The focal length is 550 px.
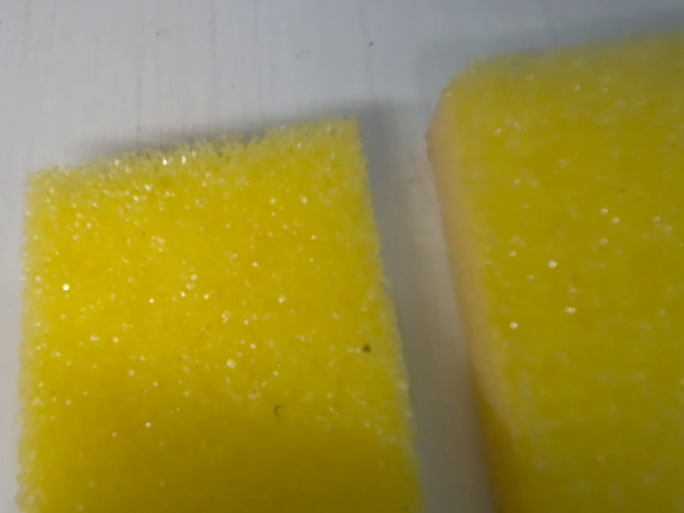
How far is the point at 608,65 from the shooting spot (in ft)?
0.391

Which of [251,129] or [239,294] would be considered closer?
[239,294]

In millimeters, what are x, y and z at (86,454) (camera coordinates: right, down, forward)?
(-44, 32, 87)

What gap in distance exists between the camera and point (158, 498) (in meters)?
0.086

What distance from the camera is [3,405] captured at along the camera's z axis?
4.27 inches

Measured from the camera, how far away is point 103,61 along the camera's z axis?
0.142 metres

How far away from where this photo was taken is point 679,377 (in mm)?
98

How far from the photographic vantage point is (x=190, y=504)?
8.6 centimetres

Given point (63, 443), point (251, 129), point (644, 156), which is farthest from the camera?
point (251, 129)

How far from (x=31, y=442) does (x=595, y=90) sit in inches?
4.66

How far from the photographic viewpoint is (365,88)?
141 millimetres

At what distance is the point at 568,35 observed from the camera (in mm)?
148

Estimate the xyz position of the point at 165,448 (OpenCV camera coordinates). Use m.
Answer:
(-0.030, 0.031, 0.089)

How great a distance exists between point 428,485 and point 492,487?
1.1 centimetres

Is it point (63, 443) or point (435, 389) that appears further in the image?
point (435, 389)

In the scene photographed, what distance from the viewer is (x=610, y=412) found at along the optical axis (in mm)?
96

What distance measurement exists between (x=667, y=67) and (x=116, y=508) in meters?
0.122

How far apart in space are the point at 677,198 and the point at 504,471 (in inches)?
2.05

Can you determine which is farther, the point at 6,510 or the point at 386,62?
the point at 386,62

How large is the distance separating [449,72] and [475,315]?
0.062 m

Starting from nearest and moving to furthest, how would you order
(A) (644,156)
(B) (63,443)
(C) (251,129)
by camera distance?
(B) (63,443) < (A) (644,156) < (C) (251,129)

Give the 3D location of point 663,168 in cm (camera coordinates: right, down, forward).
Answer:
(5.3, -1.3, 11.2)
